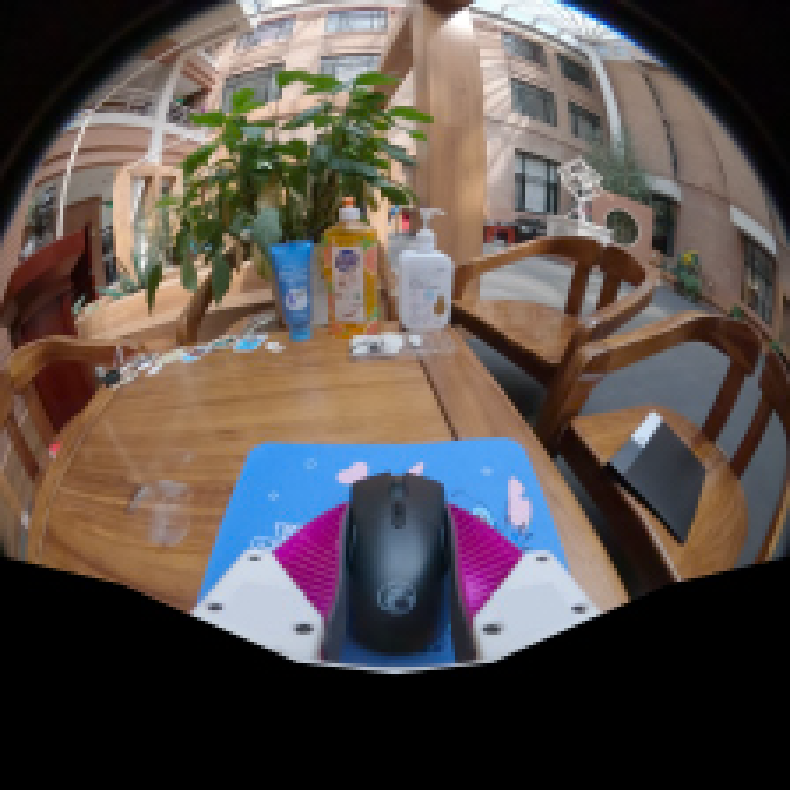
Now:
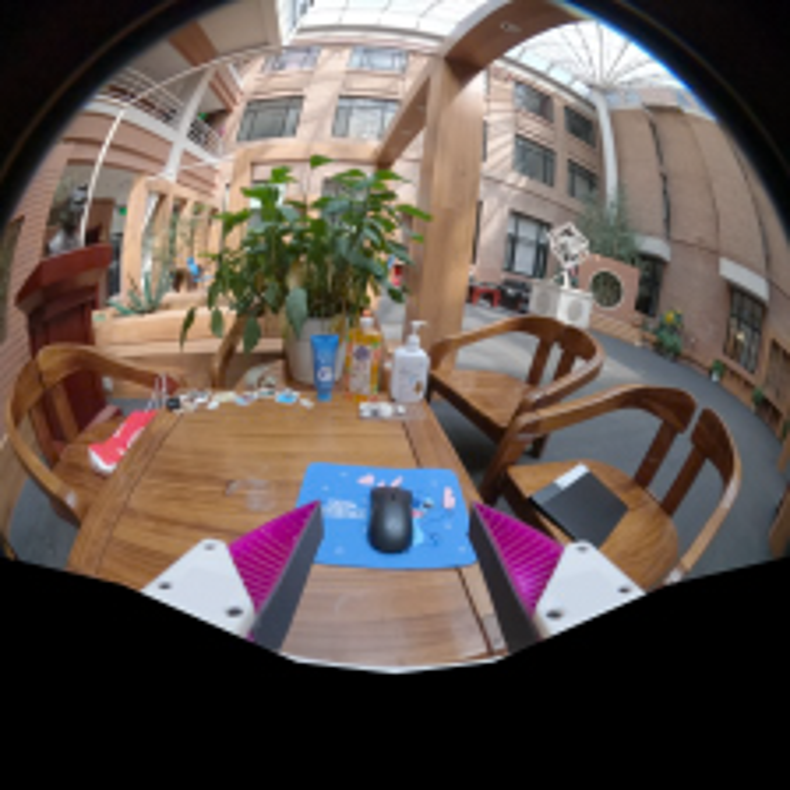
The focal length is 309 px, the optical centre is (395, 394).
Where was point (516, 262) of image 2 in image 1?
[527, 201]
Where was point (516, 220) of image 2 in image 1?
[523, 159]
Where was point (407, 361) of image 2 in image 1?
[419, 267]
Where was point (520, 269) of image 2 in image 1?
[532, 208]
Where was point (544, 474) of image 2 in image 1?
[615, 428]
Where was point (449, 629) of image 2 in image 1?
out of view
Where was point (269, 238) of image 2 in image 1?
[235, 163]
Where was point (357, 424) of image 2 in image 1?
[347, 370]
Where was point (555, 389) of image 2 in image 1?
[612, 316]
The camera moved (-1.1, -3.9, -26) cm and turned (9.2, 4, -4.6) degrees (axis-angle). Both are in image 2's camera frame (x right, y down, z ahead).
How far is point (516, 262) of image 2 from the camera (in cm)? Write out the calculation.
In image 1: (527, 201)
Lens distortion: too large to triangulate
Depth by eye: about 670.4 cm
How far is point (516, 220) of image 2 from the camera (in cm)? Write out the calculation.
In image 1: (523, 159)
Lens distortion: too large to triangulate
Depth by eye: about 621.0 cm
